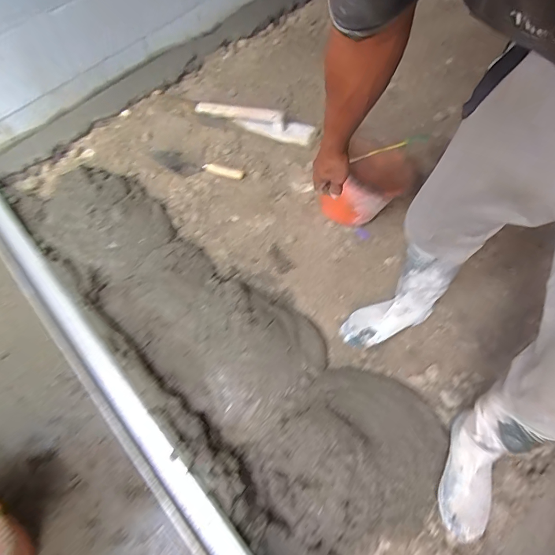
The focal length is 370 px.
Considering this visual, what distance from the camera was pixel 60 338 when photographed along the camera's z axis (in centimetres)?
93.6

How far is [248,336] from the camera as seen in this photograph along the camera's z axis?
0.92 meters

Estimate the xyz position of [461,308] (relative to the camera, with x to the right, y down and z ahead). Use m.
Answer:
(0.524, 0.088, 1.063)

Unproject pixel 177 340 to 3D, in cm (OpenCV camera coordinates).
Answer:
(-25.4, 16.0, 94.6)

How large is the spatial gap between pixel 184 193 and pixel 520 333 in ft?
3.61

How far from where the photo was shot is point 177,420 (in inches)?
32.91

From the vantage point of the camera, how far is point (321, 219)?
1.21 meters

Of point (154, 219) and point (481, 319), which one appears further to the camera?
point (154, 219)

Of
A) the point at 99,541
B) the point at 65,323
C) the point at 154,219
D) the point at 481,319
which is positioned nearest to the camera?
the point at 99,541

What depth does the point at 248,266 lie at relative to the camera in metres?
1.11

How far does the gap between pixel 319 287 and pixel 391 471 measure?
49.6 cm

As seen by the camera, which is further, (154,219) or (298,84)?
(298,84)

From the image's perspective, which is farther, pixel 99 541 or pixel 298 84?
pixel 298 84

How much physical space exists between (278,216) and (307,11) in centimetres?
116.2

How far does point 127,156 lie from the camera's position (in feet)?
4.25

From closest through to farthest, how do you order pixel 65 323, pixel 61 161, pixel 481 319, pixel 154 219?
pixel 65 323, pixel 481 319, pixel 154 219, pixel 61 161

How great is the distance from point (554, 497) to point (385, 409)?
39.4 centimetres

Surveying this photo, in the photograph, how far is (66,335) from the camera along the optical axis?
37.07 inches

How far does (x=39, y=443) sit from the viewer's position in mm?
852

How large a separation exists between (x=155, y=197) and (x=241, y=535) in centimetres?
97.2

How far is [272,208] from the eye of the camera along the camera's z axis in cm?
123.7

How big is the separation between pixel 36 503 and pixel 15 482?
0.243 ft

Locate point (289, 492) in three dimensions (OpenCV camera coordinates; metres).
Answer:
(0.025, 0.453, 0.789)
